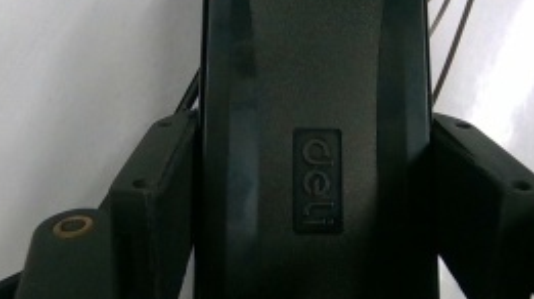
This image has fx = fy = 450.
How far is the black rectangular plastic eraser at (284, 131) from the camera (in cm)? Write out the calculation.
Real size ≈ 4.3 cm
Edges: (201, 131), (428, 131)
Size in the image = 428 - 201 = 227 px
Depth = focal length * real size / size in the image = 450 * 4.3 / 227 = 8.5 cm
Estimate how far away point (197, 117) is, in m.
0.092
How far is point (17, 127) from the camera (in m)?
0.128
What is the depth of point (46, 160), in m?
0.127
